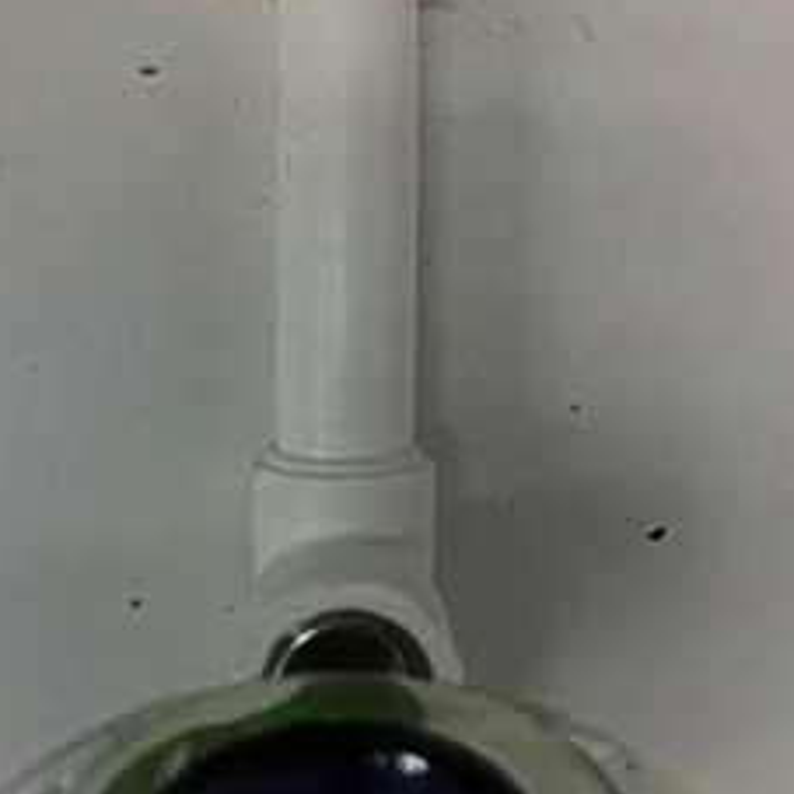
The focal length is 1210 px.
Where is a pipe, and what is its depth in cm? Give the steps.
Pixel: (348, 204)
Endpoints: (278, 216), (414, 216)
Apparent size = 414 - 278 = 136 px
Real size ~ 2.4 cm
Distance from the camera = focal length * real size / apparent size = 1210 * 2.4 / 136 = 21.4 cm
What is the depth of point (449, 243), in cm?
23.5
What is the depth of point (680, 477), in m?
0.272
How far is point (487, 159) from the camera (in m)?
0.234
